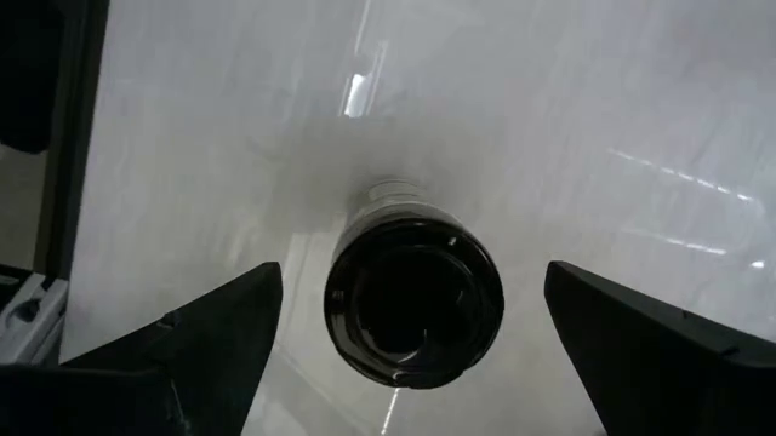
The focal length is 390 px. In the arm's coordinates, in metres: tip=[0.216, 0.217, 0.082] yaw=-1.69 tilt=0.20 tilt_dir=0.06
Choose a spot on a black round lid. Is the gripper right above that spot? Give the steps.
Black round lid: at (414, 307)
Going straight down, the gripper lands at: (425, 283)
Error right in the picture ≈ -0.004 m
Error up in the picture ≈ 0.001 m
Picture right, in the arm's axes = (cos(yaw), sin(yaw)) = (cos(-1.69), sin(-1.69)) = (-0.119, -0.993)
Picture up, in the arm's axes = (-sin(yaw), cos(yaw)) = (0.993, -0.119)
Move = error right · picture right + error up · picture up = -0.004 · (-0.119, -0.993) + 0.001 · (0.993, -0.119) = (0.001, 0.004) m
New position = tip + move = (0.216, 0.217) + (0.001, 0.004) = (0.217, 0.221) m
Length of the move = √(0.001² + 0.004²) = 0.004 m
Lined up (within 0.02 m)? 0.004 < 0.02, so yes
